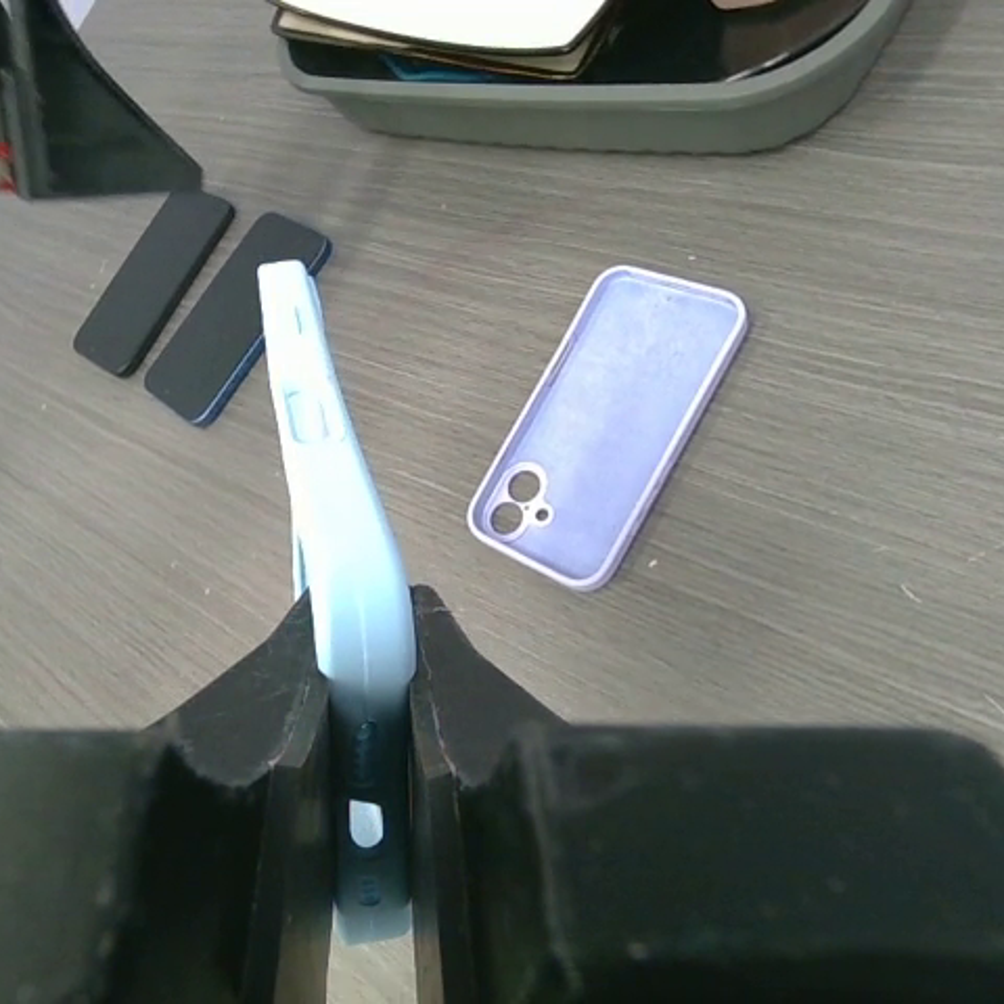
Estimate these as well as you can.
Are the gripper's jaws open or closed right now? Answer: The jaws are closed around an object.
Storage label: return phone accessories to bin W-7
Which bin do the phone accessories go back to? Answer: Bin W-7
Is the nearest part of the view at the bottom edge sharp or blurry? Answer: Rather blurry
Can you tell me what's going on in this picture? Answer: A dark gripper holds a light blue phone case above a wood-grain surface, with a lilac phone case, two dark phone-shaped objects and a grey-green tray nearby.
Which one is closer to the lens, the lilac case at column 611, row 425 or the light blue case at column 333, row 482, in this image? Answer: light blue case
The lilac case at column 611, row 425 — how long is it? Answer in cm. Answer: 15.3
